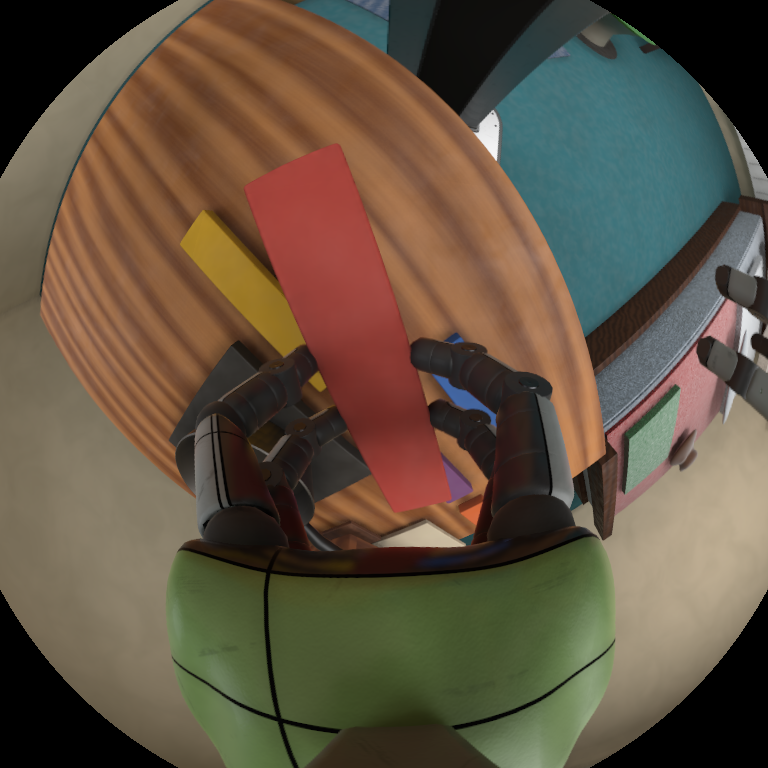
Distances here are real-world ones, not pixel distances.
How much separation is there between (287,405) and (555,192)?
131.2cm

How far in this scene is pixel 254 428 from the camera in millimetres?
85

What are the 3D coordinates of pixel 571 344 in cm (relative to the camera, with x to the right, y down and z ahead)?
(22.5, -4.7, 25.7)

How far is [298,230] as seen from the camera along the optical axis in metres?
0.09

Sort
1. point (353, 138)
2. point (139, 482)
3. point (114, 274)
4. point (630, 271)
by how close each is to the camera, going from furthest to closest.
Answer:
1. point (139, 482)
2. point (630, 271)
3. point (114, 274)
4. point (353, 138)

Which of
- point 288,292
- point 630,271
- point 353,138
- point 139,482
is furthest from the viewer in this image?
point 139,482

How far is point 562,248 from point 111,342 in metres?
1.47

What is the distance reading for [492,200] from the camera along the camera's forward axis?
0.612 ft

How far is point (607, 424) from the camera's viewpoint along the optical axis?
2.525 feet

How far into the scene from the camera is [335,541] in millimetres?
385

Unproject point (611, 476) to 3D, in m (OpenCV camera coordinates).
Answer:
(0.905, 0.368, 0.720)

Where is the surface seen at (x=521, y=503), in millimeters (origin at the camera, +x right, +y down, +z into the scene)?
(26, 23, 42)

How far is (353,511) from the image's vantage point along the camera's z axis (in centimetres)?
39.7

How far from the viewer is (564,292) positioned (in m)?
0.23

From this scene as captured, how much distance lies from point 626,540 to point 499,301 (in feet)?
8.96

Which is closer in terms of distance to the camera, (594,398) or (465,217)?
(465,217)

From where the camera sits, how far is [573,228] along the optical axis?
32.23 inches

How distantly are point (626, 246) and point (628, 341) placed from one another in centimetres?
53.1

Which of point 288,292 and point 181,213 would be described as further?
point 181,213

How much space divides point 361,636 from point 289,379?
3.65 inches

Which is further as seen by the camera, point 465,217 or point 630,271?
point 630,271

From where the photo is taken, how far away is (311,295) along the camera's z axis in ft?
0.34

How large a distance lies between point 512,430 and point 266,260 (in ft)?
0.81
